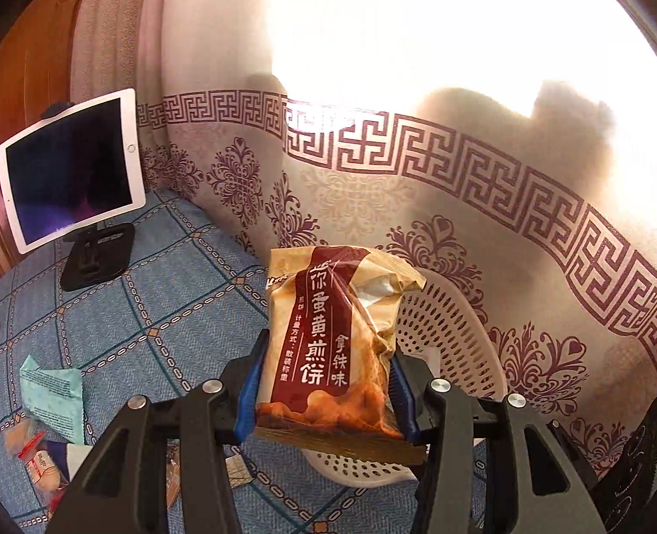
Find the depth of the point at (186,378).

21.5 centimeters

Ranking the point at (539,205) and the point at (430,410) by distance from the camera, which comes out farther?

the point at (539,205)

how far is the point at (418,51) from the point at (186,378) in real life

33.5 centimeters

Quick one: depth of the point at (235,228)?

43.0 centimeters

